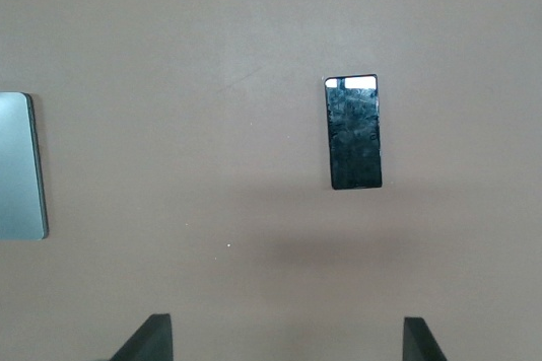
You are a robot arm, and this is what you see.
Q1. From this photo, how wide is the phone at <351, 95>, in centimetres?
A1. approximately 6.9 centimetres

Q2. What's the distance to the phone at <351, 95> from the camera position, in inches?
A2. approximately 21.3 inches

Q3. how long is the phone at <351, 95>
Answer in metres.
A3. approximately 0.156 metres

